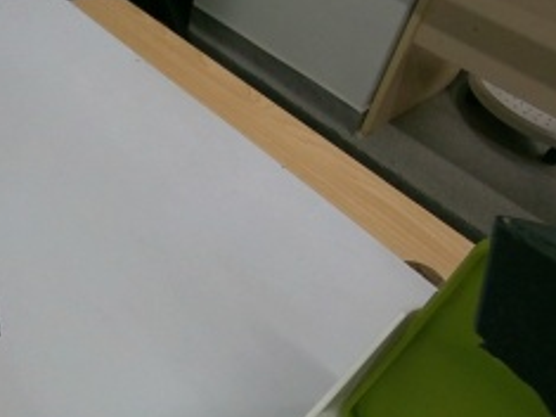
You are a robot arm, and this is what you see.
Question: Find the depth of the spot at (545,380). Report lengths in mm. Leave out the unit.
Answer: 87

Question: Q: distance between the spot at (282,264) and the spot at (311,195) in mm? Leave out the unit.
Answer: 85

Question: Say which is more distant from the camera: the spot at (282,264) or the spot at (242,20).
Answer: spot at (242,20)

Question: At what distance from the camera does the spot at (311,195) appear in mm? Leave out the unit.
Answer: 448

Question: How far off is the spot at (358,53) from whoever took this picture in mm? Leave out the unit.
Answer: 1563

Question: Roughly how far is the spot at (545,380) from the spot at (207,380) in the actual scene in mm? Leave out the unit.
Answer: 246

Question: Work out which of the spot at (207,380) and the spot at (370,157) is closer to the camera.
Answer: spot at (207,380)

